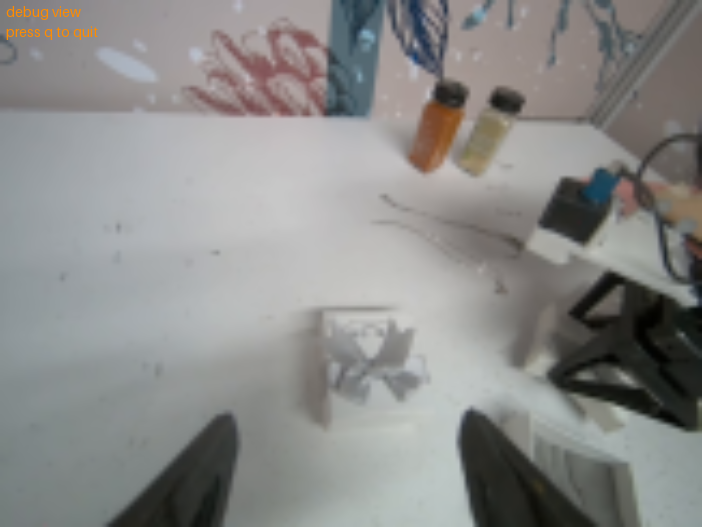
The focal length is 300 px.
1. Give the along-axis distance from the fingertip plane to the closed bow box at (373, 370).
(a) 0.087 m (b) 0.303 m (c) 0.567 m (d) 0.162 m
a
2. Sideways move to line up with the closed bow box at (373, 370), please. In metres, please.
0.018 m to the right
